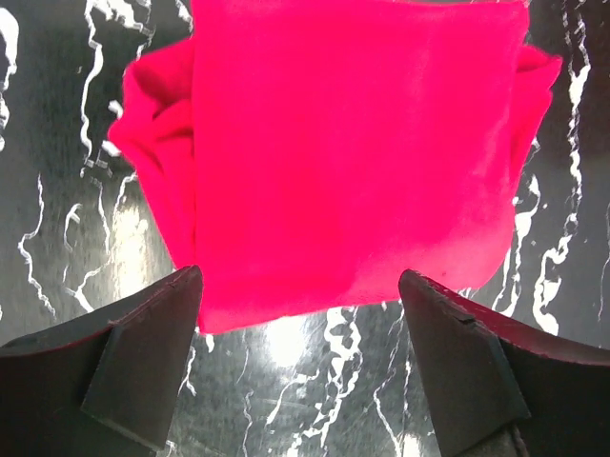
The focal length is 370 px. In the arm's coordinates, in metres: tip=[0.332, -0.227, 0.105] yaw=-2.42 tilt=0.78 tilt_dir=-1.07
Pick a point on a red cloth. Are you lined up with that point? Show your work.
Red cloth: pixel (320, 148)
Where the gripper would land if lowered vertically: (278, 254)
Error right in the picture ≈ 0.023 m
Error up in the picture ≈ 0.060 m
Picture right, in the arm's axes = (cos(yaw), sin(yaw)) = (cos(-2.42), sin(-2.42)) = (-0.751, -0.661)
Picture up, in the arm's axes = (-sin(yaw), cos(yaw)) = (0.661, -0.751)
Move = error right × picture right + error up × picture up = 0.023 × (-0.751, -0.661) + 0.060 × (0.661, -0.751) = (0.022, -0.060) m
Goal = tip + move = (0.332, -0.227) + (0.022, -0.060) = (0.354, -0.287) m
Distance to move = √(0.022² + (-0.060)²) = 0.064 m
Lined up (within 0.02 m)? 0.064 ≥ 0.02, so no
